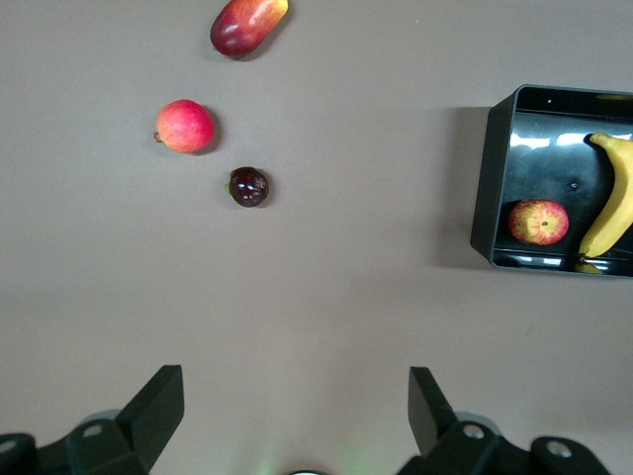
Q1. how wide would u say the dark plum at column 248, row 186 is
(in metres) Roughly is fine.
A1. 0.06 metres.

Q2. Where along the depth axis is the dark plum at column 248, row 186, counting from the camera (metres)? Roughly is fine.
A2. 0.56 metres.

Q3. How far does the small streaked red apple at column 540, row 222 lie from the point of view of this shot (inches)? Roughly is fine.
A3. 22 inches.

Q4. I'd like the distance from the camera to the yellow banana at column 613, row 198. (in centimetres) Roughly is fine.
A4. 59 centimetres.

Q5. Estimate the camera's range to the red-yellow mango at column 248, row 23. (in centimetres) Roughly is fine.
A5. 52 centimetres.

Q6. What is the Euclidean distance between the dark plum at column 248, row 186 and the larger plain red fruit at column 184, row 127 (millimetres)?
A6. 120 millimetres.

